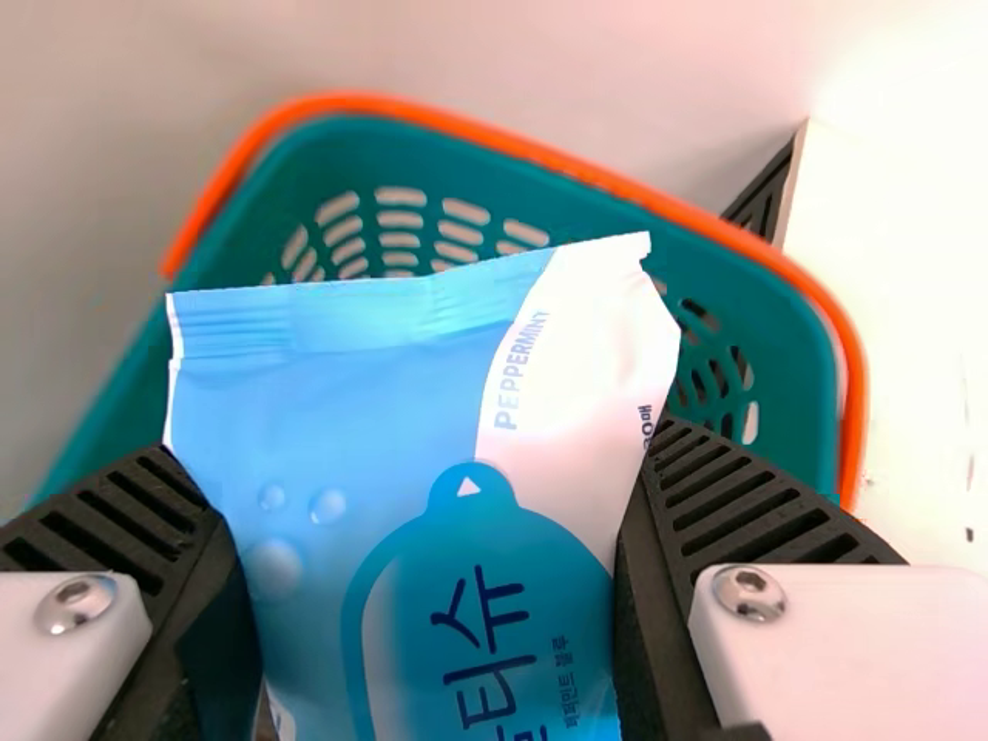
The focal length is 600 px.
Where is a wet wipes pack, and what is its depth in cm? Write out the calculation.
Location: (375, 454)
Edges: (201, 487), (632, 487)
Span in the image = 632 - 201 = 431 px
Actual span ≈ 6.3 cm
Distance = focal length × actual span / span in the image = 600 × 6.3 / 431 = 8.8 cm
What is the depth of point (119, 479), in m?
0.091
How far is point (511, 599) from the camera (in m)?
0.086
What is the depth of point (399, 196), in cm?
31.4
